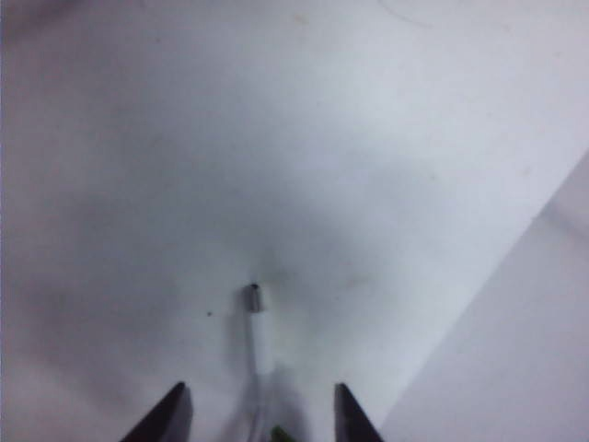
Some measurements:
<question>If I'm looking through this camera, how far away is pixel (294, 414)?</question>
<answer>Along the camera's viewing axis, pixel (294, 414) is 13.2 centimetres out.</answer>
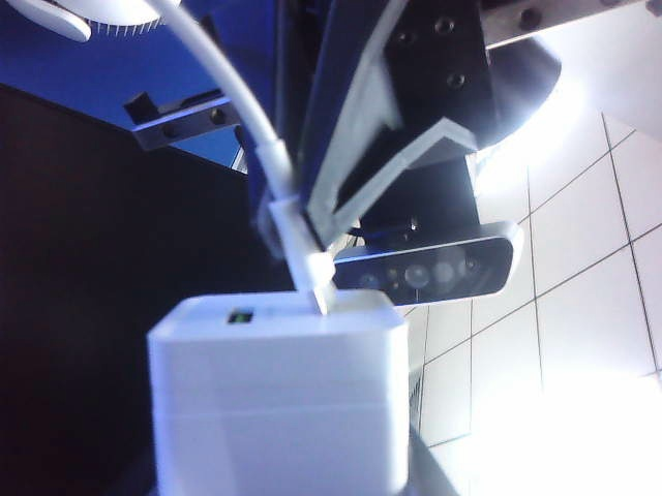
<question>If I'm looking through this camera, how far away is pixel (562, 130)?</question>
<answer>Along the camera's viewing axis, pixel (562, 130) is 306.0 centimetres out.</answer>
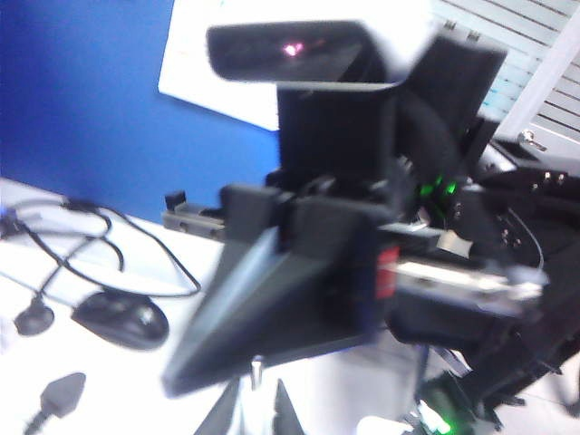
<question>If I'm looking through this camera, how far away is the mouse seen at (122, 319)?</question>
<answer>Along the camera's viewing axis, the mouse seen at (122, 319) is 45.4 centimetres out.</answer>
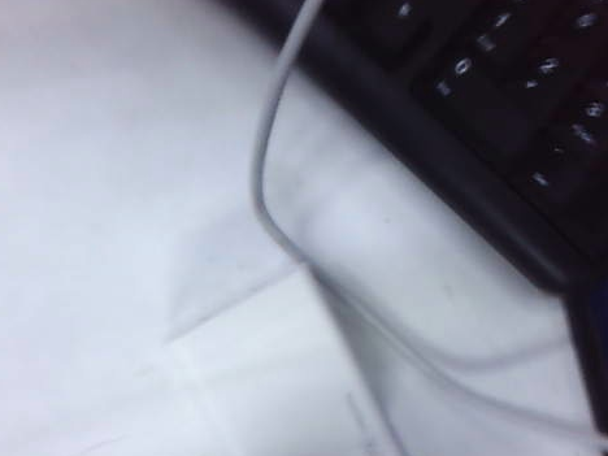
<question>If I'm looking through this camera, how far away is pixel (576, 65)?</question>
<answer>Along the camera's viewing axis, pixel (576, 65) is 18.1 centimetres out.</answer>
